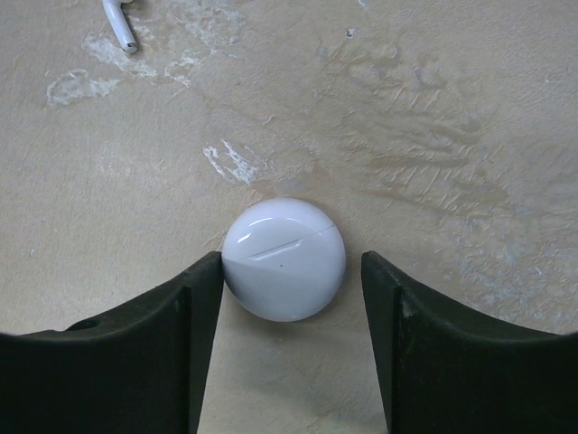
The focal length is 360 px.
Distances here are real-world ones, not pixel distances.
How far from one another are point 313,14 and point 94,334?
0.140 m

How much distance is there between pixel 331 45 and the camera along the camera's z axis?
145mm

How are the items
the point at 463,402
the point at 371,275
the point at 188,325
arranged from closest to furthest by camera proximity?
the point at 463,402, the point at 188,325, the point at 371,275

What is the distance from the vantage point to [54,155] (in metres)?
0.156

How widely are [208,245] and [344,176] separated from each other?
66 mm

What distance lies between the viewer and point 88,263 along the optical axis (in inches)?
6.32

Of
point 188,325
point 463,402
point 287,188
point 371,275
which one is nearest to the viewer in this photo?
point 463,402

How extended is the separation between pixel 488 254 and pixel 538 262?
0.022 m

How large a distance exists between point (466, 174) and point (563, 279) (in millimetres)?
62

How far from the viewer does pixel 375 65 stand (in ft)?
0.477

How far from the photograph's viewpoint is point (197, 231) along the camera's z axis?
0.513 feet

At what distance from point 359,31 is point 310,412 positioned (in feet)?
0.551

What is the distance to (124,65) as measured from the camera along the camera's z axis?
0.151m

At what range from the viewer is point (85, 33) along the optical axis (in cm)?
15.0

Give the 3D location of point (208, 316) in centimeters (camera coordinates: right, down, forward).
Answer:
(-2.9, 3.2, 12.0)

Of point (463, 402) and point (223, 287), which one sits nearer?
point (463, 402)

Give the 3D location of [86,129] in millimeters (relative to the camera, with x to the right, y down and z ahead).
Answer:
(-92, -40, 154)

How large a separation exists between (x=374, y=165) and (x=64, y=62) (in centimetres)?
14.1

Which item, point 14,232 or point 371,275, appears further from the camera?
point 14,232

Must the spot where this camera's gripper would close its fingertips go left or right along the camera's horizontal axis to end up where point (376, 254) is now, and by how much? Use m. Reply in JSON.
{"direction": "right", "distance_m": 0.033}

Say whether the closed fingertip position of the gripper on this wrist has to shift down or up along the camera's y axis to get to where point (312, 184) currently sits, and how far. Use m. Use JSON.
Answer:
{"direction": "up", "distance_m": 0.031}

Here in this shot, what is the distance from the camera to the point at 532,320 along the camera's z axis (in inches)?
5.99

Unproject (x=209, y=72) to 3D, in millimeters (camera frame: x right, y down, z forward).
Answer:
(-36, -63, 149)

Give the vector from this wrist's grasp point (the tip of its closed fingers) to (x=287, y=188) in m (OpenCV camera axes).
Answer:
(-0.002, -0.030, 0.003)

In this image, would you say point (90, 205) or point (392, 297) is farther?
point (90, 205)

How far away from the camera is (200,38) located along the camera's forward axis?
0.148 m

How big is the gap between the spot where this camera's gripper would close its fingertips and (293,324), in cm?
3.1
